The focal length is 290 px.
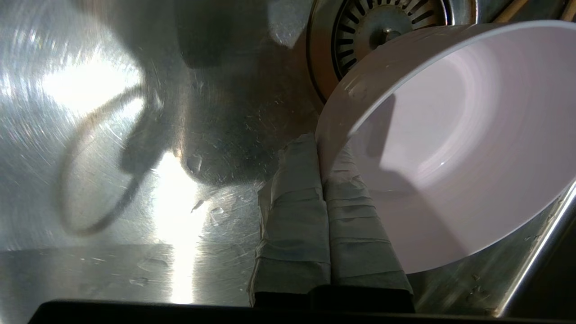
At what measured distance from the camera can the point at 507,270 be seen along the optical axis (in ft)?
1.063

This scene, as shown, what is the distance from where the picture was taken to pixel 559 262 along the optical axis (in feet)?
0.991

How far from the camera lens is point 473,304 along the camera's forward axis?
336mm
